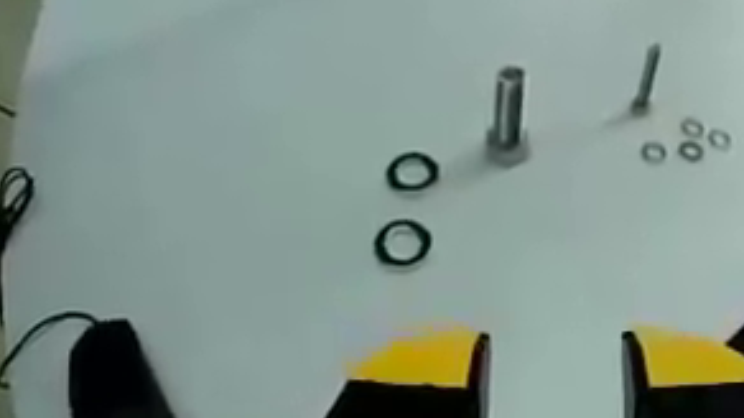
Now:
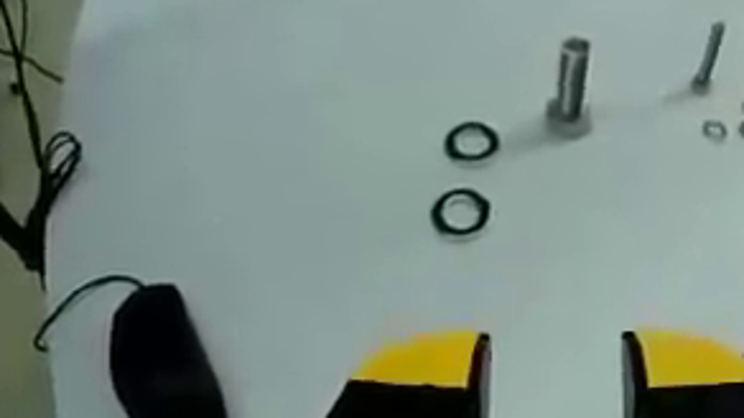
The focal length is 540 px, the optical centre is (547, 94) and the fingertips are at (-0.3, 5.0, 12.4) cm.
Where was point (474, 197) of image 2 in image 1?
[415, 228]
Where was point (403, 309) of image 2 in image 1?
[351, 340]
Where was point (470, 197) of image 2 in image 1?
[411, 228]
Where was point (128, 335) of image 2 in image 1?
[85, 371]
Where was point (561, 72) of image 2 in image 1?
[498, 101]
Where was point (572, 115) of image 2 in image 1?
[509, 143]
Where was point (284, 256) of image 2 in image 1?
[233, 289]
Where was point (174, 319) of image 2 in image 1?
[129, 355]
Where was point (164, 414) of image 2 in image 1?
out of view
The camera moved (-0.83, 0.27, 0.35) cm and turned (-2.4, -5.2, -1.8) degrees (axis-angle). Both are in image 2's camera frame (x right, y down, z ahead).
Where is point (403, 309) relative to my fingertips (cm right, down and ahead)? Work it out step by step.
In image 1: (351, 340)
Lens distortion: too large to triangulate
Depth ~ 27.1 cm
Right of the camera ~ -7.8 cm
Down from the camera ~ 11.7 cm
From the fingertips = (right, down, depth) - fingertips = (-7.8, 11.7, 27.1) - (-0.3, 5.0, 12.4) = (-7.5, 6.7, 14.7) cm
Is that point where the fingertips would close? no
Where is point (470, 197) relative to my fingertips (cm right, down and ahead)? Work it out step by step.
In image 1: (411, 228)
Lens distortion: too large to triangulate
Depth ~ 32.6 cm
Right of the camera ~ -4.8 cm
Down from the camera ~ 6.3 cm
From the fingertips = (right, down, depth) - fingertips = (-4.8, 6.3, 32.6) - (-0.3, 5.0, 12.4) = (-4.5, 1.3, 20.2) cm
Is that point where the fingertips would close? no
